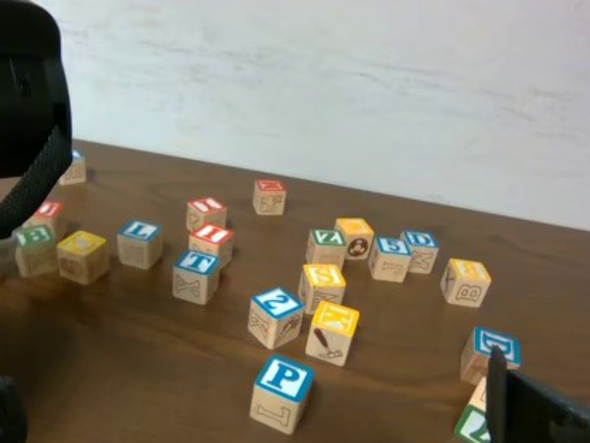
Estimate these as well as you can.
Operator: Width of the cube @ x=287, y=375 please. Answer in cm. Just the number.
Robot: 3.2
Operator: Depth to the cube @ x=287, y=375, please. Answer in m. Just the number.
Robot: 0.278
